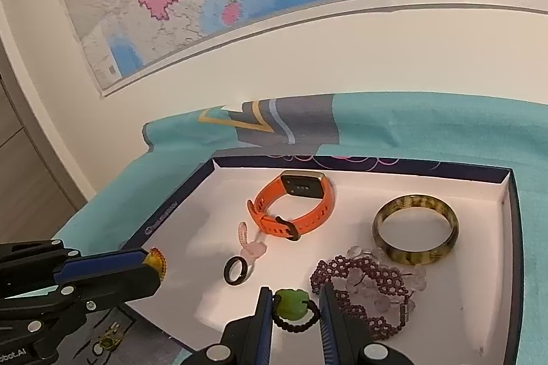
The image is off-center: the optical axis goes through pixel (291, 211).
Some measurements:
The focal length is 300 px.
in camera coordinates (x forward, y right, z up), what is the position of the coloured map? use centimetres.
(35.6, -24.4, 35.8)
In centimetres, what is the displacement from the camera's optical center to the orange watch? Use the axes x forward, y right, z up.
(26.4, 0.2, 3.3)
